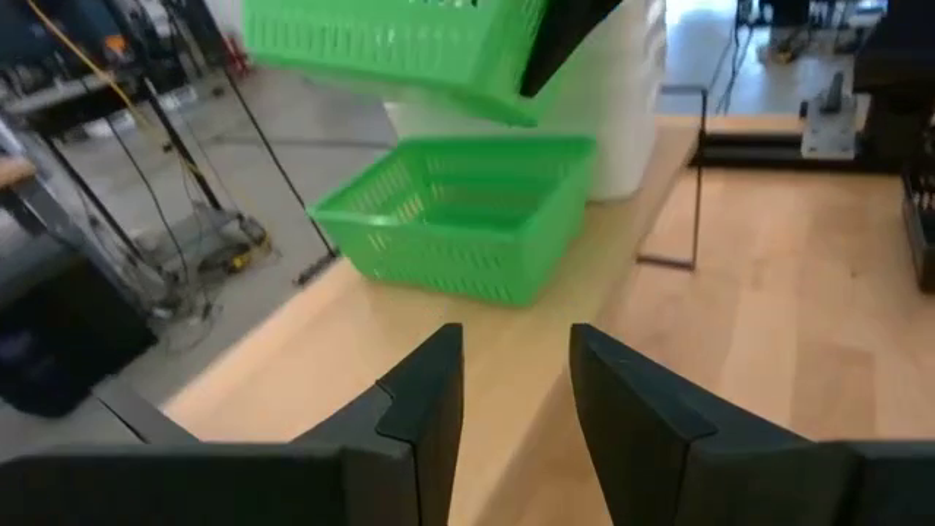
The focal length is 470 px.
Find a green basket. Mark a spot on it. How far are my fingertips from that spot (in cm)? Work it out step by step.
Where the fingertips would meet: at (515, 350), depth ≈ 11.0 cm
Green basket: at (453, 240), depth ≈ 24.0 cm
Ahead = object depth - fingertip depth = 24.0 - 11.0 = 13.0 cm
Right of the fingertips ≈ -1.9 cm
Down from the fingertips ≈ -3.3 cm
Straight-line distance = sqrt(ahead^2 + right^2 + down^2) = sqrt(13.0^2 + (-1.9)^2 + (-3.3)^2) = 13.5 cm
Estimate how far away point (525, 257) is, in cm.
23.2
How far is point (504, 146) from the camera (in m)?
0.320
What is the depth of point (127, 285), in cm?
218.2
